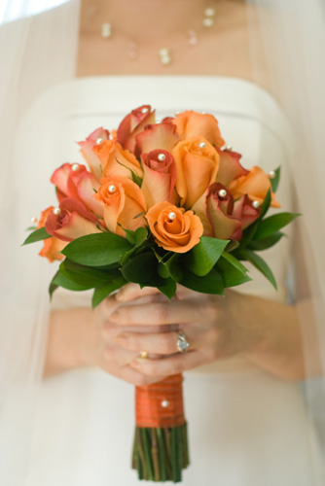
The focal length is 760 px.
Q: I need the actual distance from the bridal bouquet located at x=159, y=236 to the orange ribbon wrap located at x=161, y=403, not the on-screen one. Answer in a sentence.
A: As the crow flies, the bridal bouquet located at x=159, y=236 to the orange ribbon wrap located at x=161, y=403 is 0.188 metres.
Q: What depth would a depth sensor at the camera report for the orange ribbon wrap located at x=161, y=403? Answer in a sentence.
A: The estimated depth of the orange ribbon wrap located at x=161, y=403 from the camera is 0.700 metres.
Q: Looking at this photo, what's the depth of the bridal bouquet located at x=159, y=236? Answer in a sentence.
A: The camera sees the bridal bouquet located at x=159, y=236 at a depth of 0.593 metres.
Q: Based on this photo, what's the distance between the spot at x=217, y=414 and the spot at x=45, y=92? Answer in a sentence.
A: The actual distance between the spot at x=217, y=414 and the spot at x=45, y=92 is close to 0.386 metres.
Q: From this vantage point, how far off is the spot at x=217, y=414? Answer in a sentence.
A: The camera is separated from the spot at x=217, y=414 by 0.804 metres.
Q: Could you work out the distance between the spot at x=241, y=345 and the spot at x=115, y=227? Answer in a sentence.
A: The direct distance between the spot at x=241, y=345 and the spot at x=115, y=227 works out to 0.211 metres.
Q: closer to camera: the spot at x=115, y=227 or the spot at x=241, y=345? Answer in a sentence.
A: Of the spot at x=241, y=345 and the spot at x=115, y=227, the one nearer the lens is the spot at x=115, y=227.
